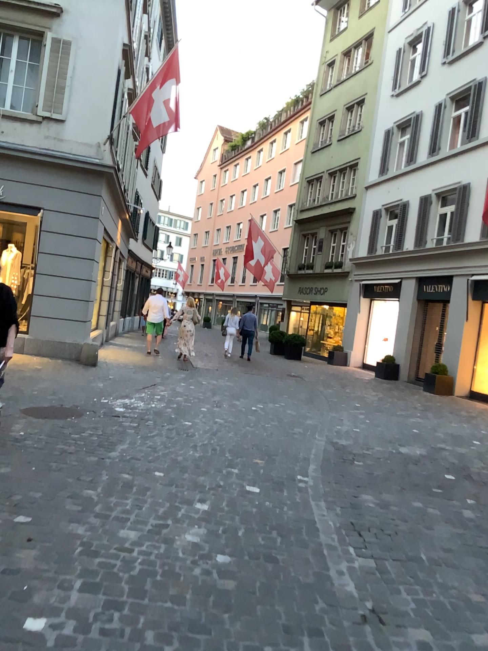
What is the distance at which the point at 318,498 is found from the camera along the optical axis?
430 centimetres

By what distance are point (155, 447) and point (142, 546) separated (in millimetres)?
2068

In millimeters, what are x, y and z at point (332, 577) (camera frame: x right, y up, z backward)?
(494, -1423, -2965)

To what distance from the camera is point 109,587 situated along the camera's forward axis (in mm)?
2467

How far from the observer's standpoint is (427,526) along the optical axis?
3967mm

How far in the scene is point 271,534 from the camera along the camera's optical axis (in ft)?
11.2

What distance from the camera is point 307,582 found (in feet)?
9.39

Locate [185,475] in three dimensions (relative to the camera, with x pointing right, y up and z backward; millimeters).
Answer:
(-461, -1258, -4316)

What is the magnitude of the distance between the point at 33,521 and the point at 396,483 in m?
3.28

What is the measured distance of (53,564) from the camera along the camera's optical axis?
2.58 metres

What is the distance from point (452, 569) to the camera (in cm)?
327

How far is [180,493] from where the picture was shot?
388 centimetres

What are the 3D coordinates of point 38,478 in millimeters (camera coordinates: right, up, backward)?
(-1422, -1107, -3740)

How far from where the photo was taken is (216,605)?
2.48 meters
